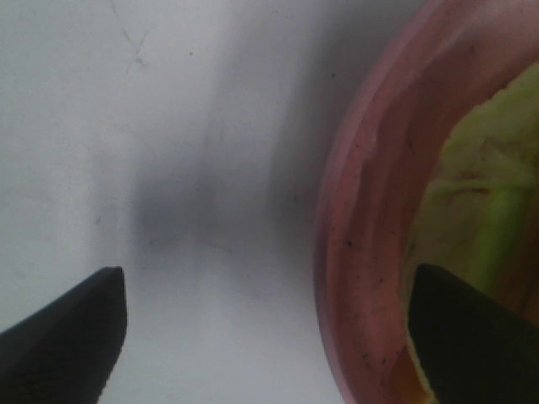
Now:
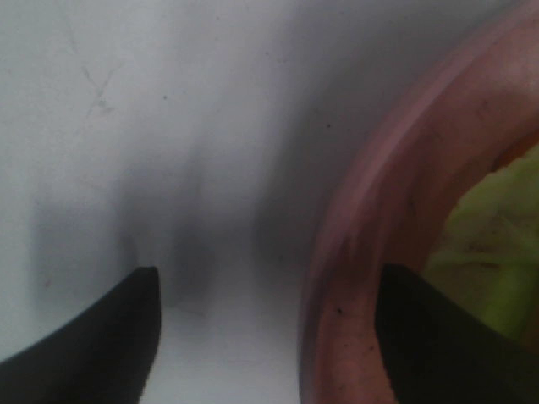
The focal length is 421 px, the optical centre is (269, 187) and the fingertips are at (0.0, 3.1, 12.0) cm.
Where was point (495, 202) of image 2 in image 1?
[482, 132]
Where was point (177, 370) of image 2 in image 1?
[209, 302]
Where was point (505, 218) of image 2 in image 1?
[492, 145]
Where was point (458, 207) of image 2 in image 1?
[450, 138]
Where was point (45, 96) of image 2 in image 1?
[92, 55]
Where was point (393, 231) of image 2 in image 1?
[395, 165]
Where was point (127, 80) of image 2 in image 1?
[159, 39]
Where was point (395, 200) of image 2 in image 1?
[395, 136]
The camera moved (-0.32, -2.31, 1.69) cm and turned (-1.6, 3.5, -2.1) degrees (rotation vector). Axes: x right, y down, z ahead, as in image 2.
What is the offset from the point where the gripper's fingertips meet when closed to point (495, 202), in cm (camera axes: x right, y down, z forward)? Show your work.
In image 1: (482, 132)
Lens distortion: small
Corrected for the turn = (482, 132) rotated by (1.6, -3.5, 2.1) degrees = (453, 129)
Parallax in y = 129 - 202 = -73 px
Pixels from centre = 129 - 187 = -58 px
Depth = (focal length · move down - pixels from centre · move ahead) / parallax = (421 · (-2.31) - (-58) · 1.69) / (-73) = (-972.51 - (-98.02)) / (-73) = -874.49 / (-73) = 12.0 cm
Right of the camera = (x - centre x) · depth / focal length = (495 - 269) · 12.0 / 421 = 6.4 cm
Down from the camera = (y - centre y) · depth / focal length = (202 - 187) · 12.0 / 421 = 0.4 cm
From the fingertips = (right, down, depth) - fingertips = (6.4, 0.4, 12.0) - (0.0, 3.1, 12.0) = (6.4, -2.7, 0.0) cm
If I closed now, would that point be between the fingertips? no
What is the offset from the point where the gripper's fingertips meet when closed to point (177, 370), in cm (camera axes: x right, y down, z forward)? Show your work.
In image 1: (209, 302)
Lens distortion: small
Corrected for the turn = (209, 302) rotated by (1.6, -3.5, 2.1) degrees = (179, 288)
Parallax in y = 288 - 370 = -82 px
Pixels from centre = 288 - 187 = 101 px
Depth = (focal length · move down - pixels from centre · move ahead) / parallax = (421 · (-2.31) - 101 · 1.69) / (-82) = (-972.51 - 170.69) / (-82) = -1143.2 / (-82) = 13.9 cm
Right of the camera = (x - centre x) · depth / focal length = (177 - 269) · 13.9 / 421 = -3.0 cm
Down from the camera = (y - centre y) · depth / focal length = (370 - 187) · 13.9 / 421 = 6.0 cm
From the fingertips = (right, down, depth) - fingertips = (-3.0, 6.0, 13.9) - (0.0, 3.1, 12.0) = (-3.0, 2.9, 1.9) cm
If I closed now, would that point be between the fingertips? no
